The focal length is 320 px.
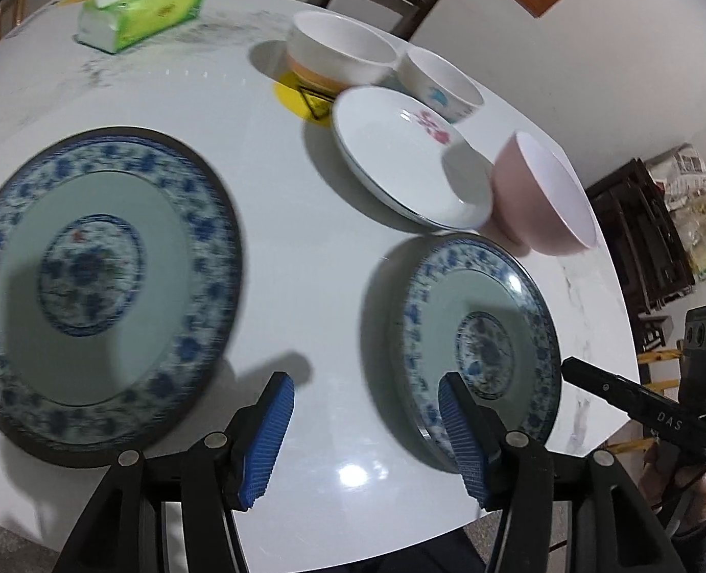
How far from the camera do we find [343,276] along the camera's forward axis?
0.207m

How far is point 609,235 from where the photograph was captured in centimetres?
173.0

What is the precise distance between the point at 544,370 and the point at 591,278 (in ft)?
0.997

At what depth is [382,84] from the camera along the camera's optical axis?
331 mm

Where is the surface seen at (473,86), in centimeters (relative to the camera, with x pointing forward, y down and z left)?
(32.7, -26.3, -15.3)

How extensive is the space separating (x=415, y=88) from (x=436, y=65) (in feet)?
0.319

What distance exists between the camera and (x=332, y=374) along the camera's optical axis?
0.587 ft

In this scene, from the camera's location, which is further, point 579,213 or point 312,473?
point 579,213

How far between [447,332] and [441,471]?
0.333 feet

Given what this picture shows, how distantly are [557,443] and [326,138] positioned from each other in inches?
14.81

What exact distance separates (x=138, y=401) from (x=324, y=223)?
0.162 m

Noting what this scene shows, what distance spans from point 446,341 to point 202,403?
16.6cm

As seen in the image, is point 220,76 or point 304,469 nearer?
point 304,469

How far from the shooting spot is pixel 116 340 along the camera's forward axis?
12.3 cm

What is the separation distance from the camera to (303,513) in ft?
0.456

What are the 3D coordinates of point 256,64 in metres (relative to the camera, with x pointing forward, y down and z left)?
(0.256, -0.231, 0.102)

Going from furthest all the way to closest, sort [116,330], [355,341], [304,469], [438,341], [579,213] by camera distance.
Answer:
1. [579,213]
2. [438,341]
3. [355,341]
4. [304,469]
5. [116,330]

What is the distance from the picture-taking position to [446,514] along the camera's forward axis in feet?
0.564

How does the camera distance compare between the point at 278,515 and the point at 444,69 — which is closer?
the point at 278,515

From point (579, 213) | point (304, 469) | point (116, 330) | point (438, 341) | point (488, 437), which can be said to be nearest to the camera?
point (488, 437)

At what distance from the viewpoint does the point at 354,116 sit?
256mm

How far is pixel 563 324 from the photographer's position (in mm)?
322

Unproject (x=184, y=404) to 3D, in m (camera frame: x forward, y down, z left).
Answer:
(0.120, 0.052, 0.077)
